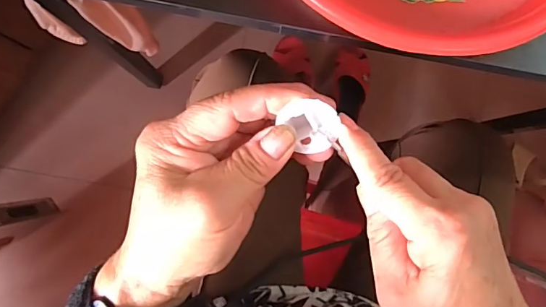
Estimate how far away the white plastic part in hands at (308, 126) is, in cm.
22.6
